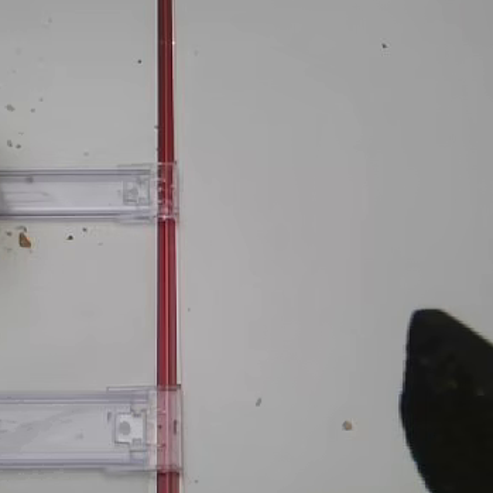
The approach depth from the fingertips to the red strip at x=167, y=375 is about 182 millimetres.
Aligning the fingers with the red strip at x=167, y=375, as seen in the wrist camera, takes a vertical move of 146 millimetres down.
